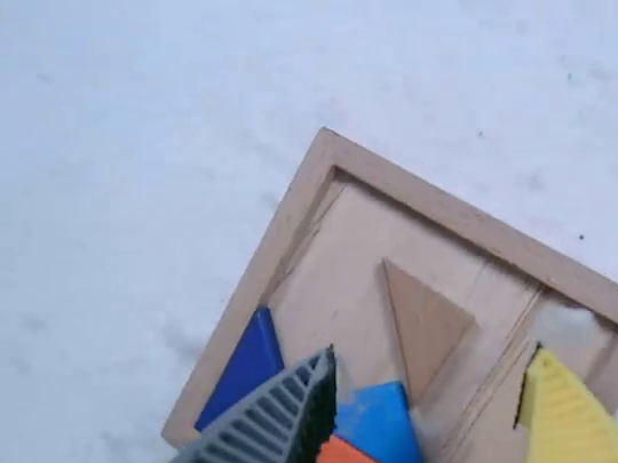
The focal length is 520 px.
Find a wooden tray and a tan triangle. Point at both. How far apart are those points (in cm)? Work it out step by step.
Wooden tray: pixel (355, 212), depth ≈ 17.4 cm
Tan triangle: pixel (430, 325), depth ≈ 16.9 cm
Gap in the image plane ≈ 4.5 cm
Depth gap = 17.4 - 16.9 = 0.5 cm
Distance = √(gap in the image plane² + depth gap²) = √(4.5² + 0.5²) = 4.5 cm
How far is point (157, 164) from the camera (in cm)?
18.9
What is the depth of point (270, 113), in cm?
18.1
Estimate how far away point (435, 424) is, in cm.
16.8
